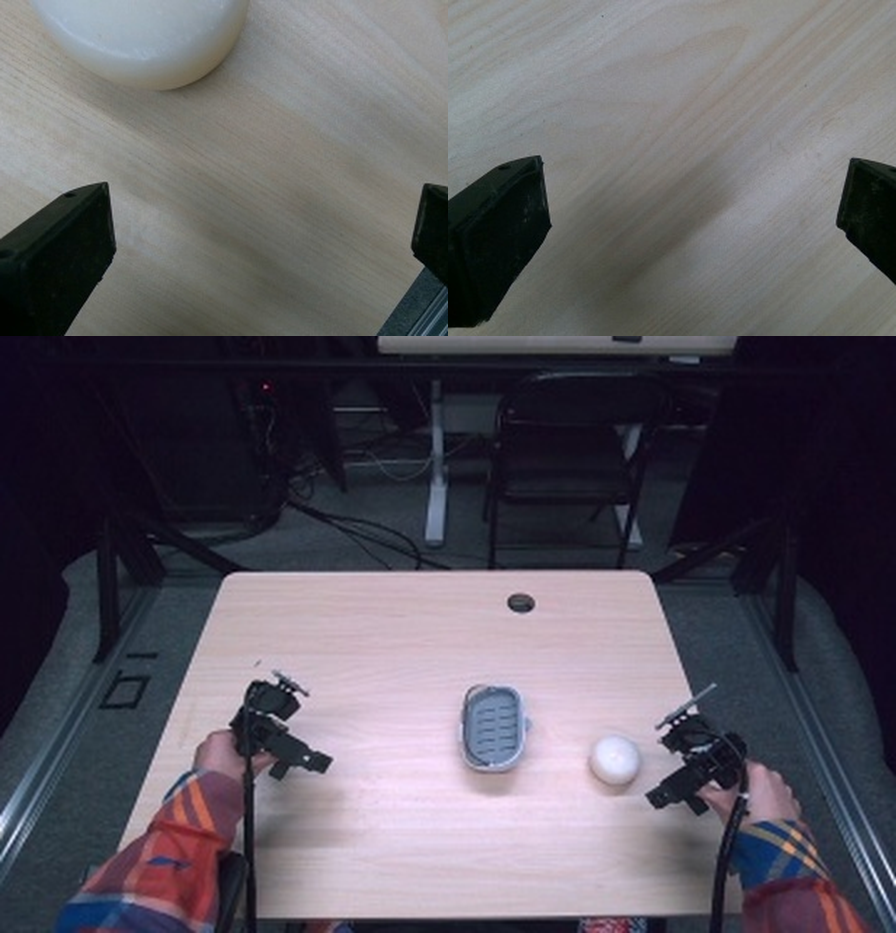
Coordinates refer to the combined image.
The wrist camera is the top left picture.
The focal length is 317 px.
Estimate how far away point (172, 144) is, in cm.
12.6
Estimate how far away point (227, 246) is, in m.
0.13
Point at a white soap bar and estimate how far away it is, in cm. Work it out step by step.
Location: (139, 35)
Opposite edges: (57, 45), (233, 45)
Span in pixels = 233 − 57 = 176 px
True span ≈ 5.2 cm
Distance from the camera = focal length × true span / span in pixels = 317 × 5.2 / 176 = 9.4 cm
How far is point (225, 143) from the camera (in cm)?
12.7
